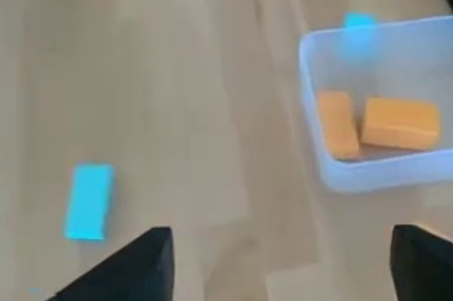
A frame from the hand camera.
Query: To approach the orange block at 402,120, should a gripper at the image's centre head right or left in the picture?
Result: right
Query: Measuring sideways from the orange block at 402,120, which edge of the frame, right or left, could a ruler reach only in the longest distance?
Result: left
